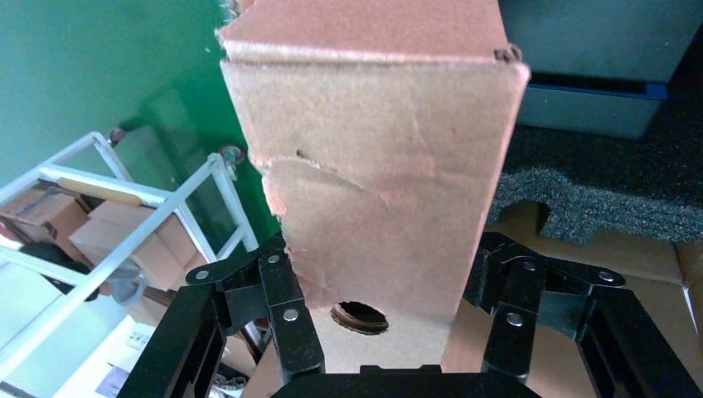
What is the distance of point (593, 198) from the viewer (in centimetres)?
29.3

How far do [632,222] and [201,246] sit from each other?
1333mm

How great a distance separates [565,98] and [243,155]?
1.322m

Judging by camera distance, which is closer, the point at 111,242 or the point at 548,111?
the point at 548,111

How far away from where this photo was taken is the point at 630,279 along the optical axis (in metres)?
0.325

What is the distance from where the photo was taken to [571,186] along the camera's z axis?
0.297 meters

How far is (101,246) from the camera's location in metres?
1.180

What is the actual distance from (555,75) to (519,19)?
6.1 cm

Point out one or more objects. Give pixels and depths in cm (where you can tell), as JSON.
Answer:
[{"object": "slim brown small cardboard box", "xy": [373, 165]}, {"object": "black foam", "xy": [596, 207], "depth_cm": 29.7}]

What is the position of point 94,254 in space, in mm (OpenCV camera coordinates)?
(-897, 179, 1240)

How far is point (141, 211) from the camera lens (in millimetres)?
1270

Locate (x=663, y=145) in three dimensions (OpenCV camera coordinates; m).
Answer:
(0.271, -0.051, 0.311)

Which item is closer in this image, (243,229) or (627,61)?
(627,61)

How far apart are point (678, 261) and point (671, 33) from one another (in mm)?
199

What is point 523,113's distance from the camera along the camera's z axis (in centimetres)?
33.8

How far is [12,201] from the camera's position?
1.329 meters

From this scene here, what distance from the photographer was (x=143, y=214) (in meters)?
1.260

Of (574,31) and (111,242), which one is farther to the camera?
(111,242)
